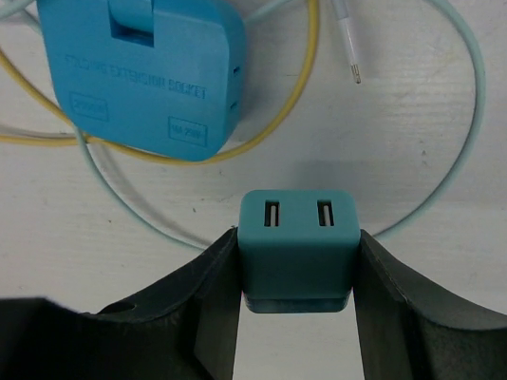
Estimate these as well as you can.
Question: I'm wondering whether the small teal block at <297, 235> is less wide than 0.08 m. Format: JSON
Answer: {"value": true}

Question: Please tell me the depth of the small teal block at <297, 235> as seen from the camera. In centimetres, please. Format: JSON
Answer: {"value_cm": 11.8}

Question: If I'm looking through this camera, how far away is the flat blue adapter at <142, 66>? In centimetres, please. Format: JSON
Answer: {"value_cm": 11.9}

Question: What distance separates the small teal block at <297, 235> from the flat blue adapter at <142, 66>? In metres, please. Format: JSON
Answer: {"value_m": 0.073}

